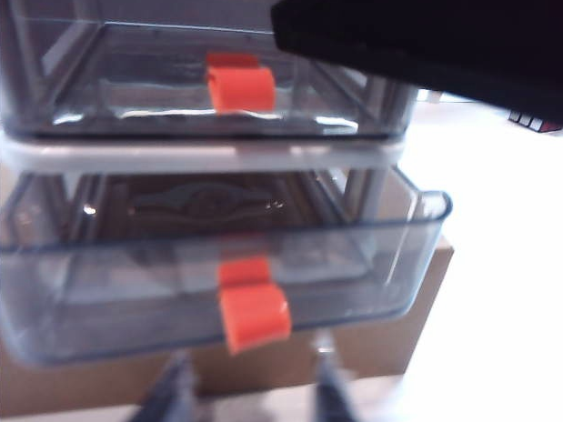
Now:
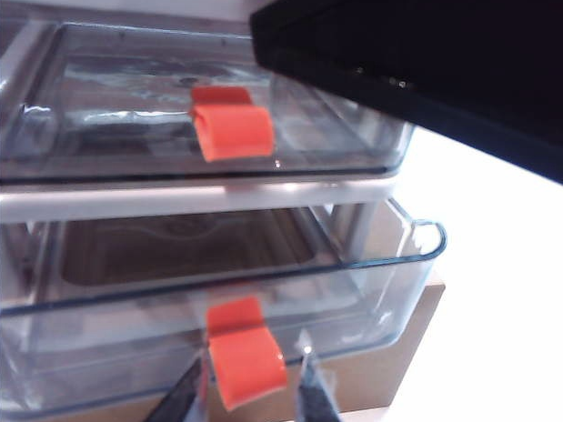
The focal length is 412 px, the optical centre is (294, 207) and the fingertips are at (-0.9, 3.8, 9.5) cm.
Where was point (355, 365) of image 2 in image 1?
[369, 334]
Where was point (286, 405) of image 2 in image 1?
[304, 371]
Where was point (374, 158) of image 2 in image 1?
[378, 126]
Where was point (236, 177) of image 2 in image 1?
[248, 139]
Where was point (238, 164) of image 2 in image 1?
[249, 127]
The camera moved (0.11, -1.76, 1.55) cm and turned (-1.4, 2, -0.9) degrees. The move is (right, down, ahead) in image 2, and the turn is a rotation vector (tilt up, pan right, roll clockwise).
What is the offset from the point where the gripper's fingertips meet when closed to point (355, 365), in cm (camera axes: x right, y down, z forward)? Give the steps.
Same point in image 1: (369, 334)
Lens distortion: small
With the camera's turn undone = (369, 334) rotated by (1.4, -2, 0.9) degrees = (352, 323)
Parallax in y = 323 - 365 = -42 px
Pixels from centre = 323 - 207 = 116 px
Depth = (focal length × move down - pixels from centre × move ahead) / parallax = (412 × (-1.76) - 116 × 1.55) / (-42) = (-725.12 - 179.8) / (-42) = -904.92 / (-42) = 21.5 cm
Right of the camera = (x - centre x) × depth / focal length = (355 - 294) × 21.5 / 412 = 3.2 cm
Down from the camera = (y - centre y) × depth / focal length = (365 - 207) × 21.5 / 412 = 8.2 cm
From the fingertips = (right, down, depth) - fingertips = (3.2, 8.2, 21.5) - (-0.9, 3.8, 9.5) = (4.1, 4.4, 12.0) cm
Would closing now pinch that exact spot? no
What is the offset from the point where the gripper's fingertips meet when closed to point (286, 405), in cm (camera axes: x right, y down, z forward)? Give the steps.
Same point in image 1: (304, 371)
Lens distortion: small
With the camera's turn undone = (304, 371) rotated by (1.4, -2, 0.9) degrees = (287, 359)
Parallax in y = 359 - 405 = -46 px
Pixels from centre = 359 - 207 = 152 px
Depth = (focal length × move down - pixels from centre × move ahead) / parallax = (412 × (-1.76) - 152 × 1.55) / (-46) = (-725.12 - 235.6) / (-46) = -960.72 / (-46) = 20.9 cm
Right of the camera = (x - centre x) × depth / focal length = (286 - 294) × 20.9 / 412 = -0.4 cm
Down from the camera = (y - centre y) × depth / focal length = (405 - 207) × 20.9 / 412 = 10.0 cm
From the fingertips = (right, down, depth) - fingertips = (-0.4, 10.0, 20.9) - (-0.9, 3.8, 9.5) = (0.5, 6.2, 11.4) cm
Would closing now pinch that exact spot? no
